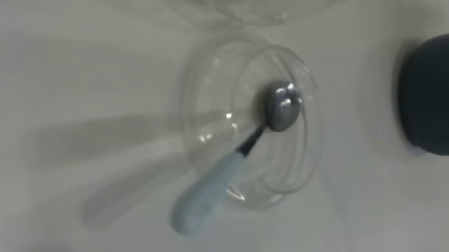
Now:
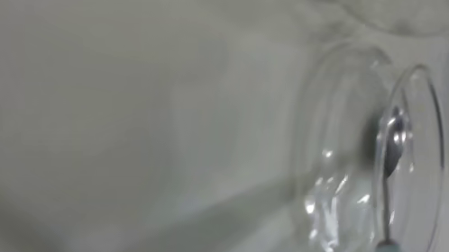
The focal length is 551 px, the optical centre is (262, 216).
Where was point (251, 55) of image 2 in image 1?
[141, 34]
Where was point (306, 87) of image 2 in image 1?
[194, 60]
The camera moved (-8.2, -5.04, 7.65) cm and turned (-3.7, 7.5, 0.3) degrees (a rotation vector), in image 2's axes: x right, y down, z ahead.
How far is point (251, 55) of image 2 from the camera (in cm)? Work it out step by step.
In image 1: (141, 34)
Lens distortion: small
Without the rotation = (141, 34) rotated by (3.7, -7.5, -0.3) degrees = (57, -14)
Disparity in x = 57 - 251 = -194 px
Pixels from centre = 57 - 262 = -205 px
Depth = (focal length * move right - pixels from centre * move ahead) / disparity = (551 * (-8.2) - (-205) * 7.65) / (-194) = (-4518.2 - (-1568.25)) / (-194) = -2949.95 / (-194) = 15.2 cm
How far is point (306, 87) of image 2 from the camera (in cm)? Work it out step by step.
In image 1: (194, 60)
Lens distortion: small
Without the rotation = (194, 60) rotated by (3.7, -7.5, -0.3) degrees = (116, 17)
Disparity in x = 116 - 306 = -190 px
Pixels from centre = 116 - 262 = -146 px
Depth = (focal length * move right - pixels from centre * move ahead) / disparity = (551 * (-8.2) - (-146) * 7.65) / (-190) = (-4518.2 - (-1116.9)) / (-190) = -3401.3 / (-190) = 17.9 cm
